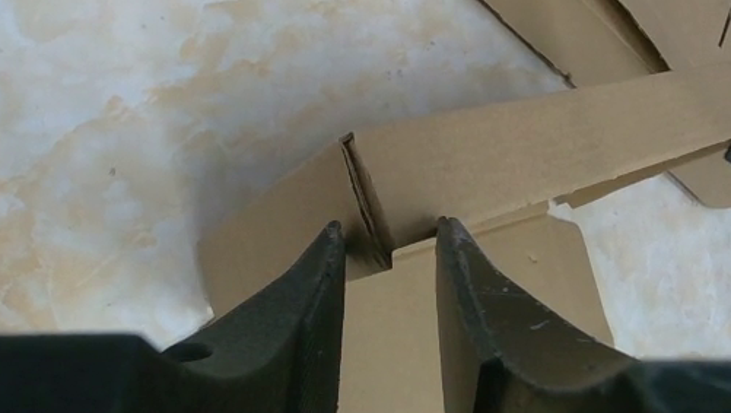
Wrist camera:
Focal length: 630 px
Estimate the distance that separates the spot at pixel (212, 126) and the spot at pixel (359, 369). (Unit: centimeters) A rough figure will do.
12
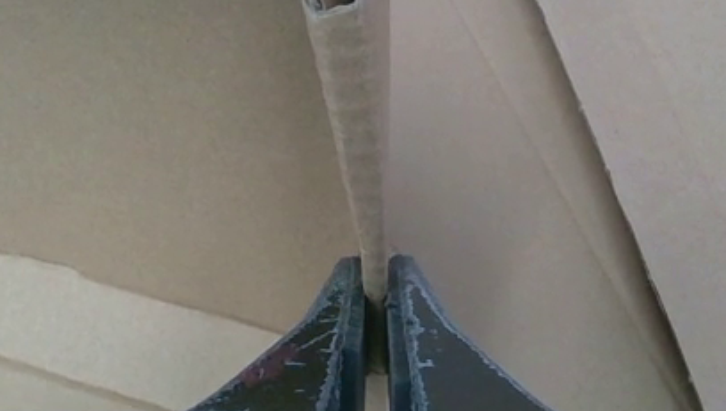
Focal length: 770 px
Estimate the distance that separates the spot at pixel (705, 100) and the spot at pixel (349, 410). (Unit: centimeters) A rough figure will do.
19
